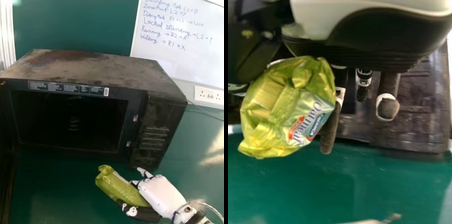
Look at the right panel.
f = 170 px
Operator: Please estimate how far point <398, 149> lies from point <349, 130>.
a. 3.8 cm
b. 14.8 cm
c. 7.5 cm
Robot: c. 7.5 cm
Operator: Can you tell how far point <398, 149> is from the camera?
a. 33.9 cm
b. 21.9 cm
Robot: b. 21.9 cm
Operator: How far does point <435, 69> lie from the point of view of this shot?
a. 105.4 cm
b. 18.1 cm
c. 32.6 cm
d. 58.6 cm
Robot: b. 18.1 cm
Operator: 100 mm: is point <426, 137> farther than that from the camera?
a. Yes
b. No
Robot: a. Yes
